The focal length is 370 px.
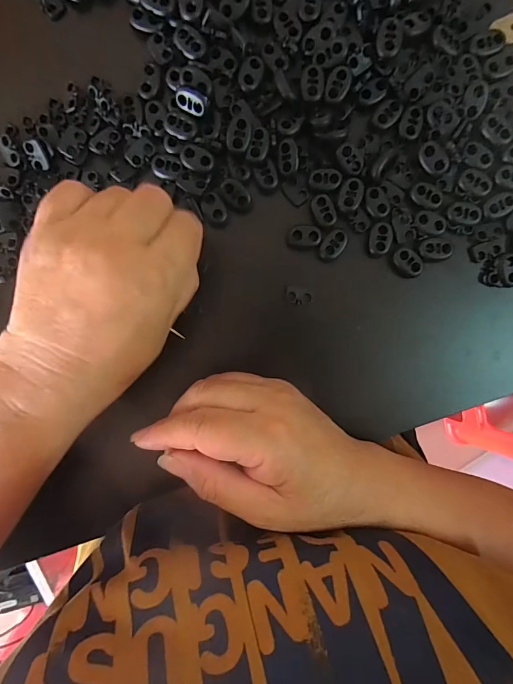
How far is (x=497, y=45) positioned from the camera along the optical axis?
0.221 metres

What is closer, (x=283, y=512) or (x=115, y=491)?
(x=283, y=512)

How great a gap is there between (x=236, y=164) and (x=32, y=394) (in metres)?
0.171

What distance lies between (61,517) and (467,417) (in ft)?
2.957

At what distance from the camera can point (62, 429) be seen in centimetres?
17.6

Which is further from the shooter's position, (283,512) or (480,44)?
(480,44)

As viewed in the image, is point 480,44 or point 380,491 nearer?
point 380,491

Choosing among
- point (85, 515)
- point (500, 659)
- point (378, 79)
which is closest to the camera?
point (500, 659)

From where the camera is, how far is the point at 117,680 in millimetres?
150

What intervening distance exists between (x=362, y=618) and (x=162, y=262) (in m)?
0.180

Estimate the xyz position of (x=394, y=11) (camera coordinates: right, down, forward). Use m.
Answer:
(0.082, -0.196, 0.218)

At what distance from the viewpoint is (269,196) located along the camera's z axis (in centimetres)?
23.9

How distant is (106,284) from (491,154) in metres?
0.237

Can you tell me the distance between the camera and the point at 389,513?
20.2cm

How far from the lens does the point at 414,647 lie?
0.151 meters

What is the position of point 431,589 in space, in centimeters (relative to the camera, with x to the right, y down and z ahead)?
(7.9, 11.2, 16.7)

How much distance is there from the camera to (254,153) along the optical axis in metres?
0.219

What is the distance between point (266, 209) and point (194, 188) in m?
0.049

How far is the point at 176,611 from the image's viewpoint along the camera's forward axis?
0.553 feet

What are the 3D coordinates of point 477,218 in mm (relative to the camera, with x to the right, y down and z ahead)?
(138, -77, 229)

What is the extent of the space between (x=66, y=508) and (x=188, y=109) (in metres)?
0.307

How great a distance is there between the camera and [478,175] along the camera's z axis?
225mm

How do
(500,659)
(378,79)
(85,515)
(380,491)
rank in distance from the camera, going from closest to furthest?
(500,659) < (380,491) < (378,79) < (85,515)
